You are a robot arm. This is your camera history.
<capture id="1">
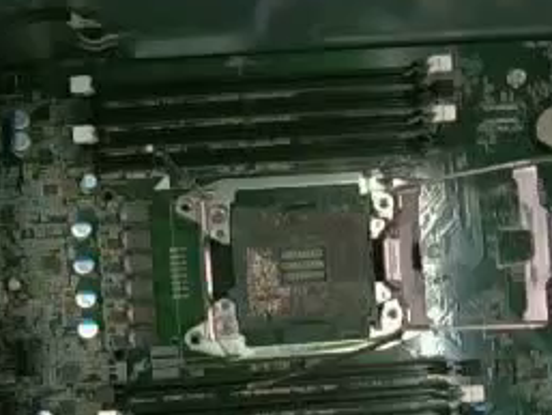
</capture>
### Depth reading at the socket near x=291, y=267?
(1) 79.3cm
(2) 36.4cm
2

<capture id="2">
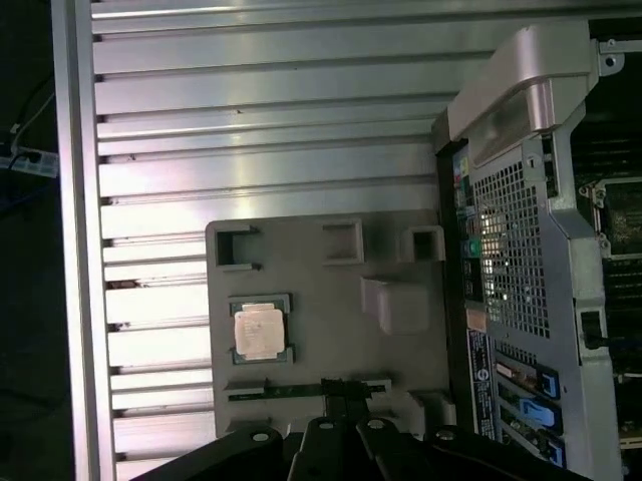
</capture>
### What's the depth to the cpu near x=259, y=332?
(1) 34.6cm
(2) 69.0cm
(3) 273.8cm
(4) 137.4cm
1

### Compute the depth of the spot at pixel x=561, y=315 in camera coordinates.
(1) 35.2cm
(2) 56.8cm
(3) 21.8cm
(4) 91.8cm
3

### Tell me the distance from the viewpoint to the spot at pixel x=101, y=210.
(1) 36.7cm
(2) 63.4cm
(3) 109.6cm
1

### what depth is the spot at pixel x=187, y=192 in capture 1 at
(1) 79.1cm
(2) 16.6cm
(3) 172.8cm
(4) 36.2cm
4

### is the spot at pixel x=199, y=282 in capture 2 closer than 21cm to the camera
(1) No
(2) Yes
1

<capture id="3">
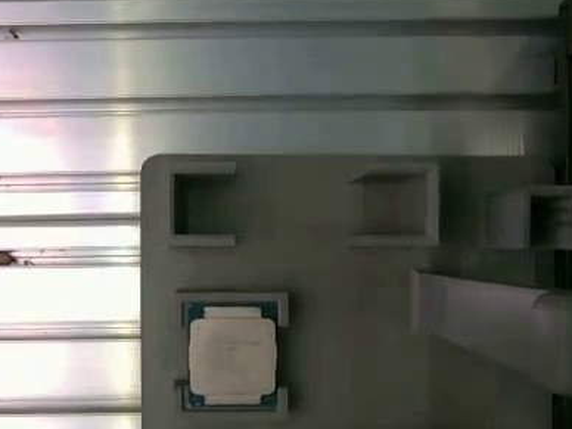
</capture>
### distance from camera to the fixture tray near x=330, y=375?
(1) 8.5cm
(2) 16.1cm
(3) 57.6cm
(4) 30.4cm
4

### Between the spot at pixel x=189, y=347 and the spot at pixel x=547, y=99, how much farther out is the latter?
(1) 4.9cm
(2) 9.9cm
1

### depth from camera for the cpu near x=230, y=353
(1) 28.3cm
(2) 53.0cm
1

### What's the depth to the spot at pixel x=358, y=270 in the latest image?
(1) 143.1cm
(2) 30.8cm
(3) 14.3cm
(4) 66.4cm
2

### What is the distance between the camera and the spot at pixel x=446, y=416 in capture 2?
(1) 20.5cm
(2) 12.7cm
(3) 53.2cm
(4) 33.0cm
4

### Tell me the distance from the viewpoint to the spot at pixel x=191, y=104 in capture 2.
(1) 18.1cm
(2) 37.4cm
2

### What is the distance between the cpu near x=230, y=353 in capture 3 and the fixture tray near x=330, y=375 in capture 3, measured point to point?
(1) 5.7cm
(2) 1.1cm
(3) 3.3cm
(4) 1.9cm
1

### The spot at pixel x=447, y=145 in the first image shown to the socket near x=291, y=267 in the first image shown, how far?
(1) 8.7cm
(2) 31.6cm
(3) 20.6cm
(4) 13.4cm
1

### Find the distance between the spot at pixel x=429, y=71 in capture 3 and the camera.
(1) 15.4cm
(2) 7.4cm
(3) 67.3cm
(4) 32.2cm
4

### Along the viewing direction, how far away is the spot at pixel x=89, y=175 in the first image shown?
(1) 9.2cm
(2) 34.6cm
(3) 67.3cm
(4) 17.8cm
2

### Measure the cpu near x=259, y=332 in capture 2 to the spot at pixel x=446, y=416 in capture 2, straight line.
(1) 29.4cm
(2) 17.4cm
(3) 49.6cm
2

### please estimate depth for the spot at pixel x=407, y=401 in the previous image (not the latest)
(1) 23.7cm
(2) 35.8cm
2

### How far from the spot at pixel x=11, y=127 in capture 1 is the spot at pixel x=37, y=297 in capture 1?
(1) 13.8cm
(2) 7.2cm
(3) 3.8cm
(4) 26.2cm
2

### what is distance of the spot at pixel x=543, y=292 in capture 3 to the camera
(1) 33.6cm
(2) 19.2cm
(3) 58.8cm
2

